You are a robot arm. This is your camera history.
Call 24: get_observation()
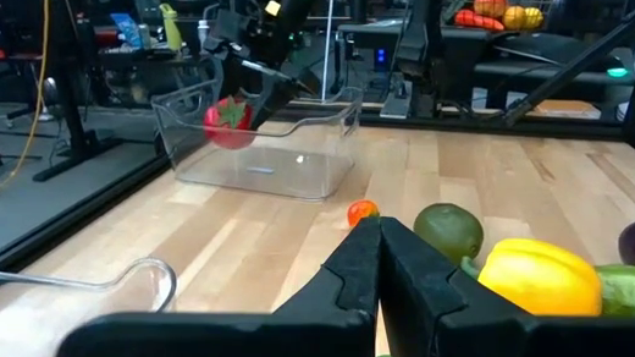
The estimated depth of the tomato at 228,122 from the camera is 50.8 cm.
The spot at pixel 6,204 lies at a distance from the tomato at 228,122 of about 258.3 cm.
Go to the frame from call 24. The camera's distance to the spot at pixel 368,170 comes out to 57.1 cm.
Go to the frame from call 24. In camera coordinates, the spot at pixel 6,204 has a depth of 243.1 cm.
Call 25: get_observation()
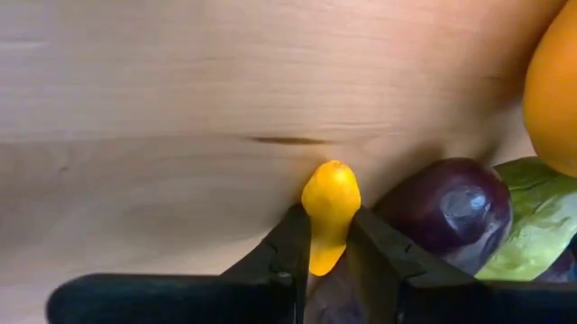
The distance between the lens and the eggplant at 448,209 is 10.3 cm.
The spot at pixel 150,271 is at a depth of 10.2 cm.
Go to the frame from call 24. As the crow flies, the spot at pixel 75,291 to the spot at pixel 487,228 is 40.7 cm.
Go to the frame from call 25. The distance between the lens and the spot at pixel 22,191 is 6.5 cm.
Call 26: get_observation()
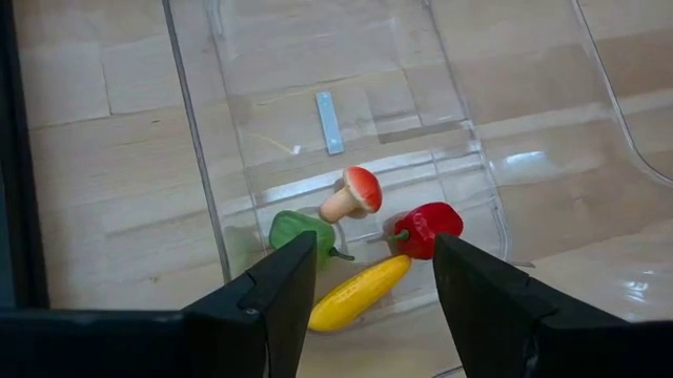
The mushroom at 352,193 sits 18.8 cm from the camera.
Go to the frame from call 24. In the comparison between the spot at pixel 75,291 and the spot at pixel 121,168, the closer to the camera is the spot at pixel 75,291.
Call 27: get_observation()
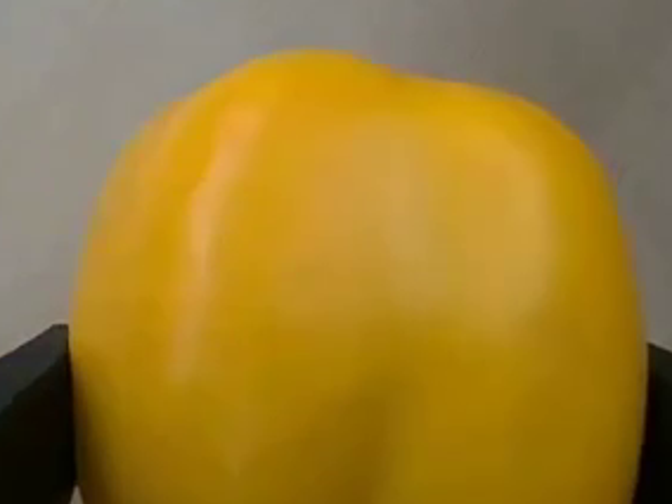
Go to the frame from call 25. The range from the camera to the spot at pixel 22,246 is 7.5 cm.
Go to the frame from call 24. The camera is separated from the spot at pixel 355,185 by 53.0 cm.
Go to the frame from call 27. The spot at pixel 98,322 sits 8.7 cm from the camera.
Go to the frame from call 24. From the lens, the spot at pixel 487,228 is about 42.7 cm away.
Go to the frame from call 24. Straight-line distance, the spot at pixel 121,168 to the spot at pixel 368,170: 271.9 cm.
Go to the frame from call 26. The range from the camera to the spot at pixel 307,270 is 9.0 cm.
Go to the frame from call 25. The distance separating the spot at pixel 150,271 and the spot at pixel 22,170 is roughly 5.4 cm.
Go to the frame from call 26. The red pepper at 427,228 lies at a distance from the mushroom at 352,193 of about 4.5 cm.
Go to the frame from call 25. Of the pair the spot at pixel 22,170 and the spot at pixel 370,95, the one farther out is the spot at pixel 370,95.
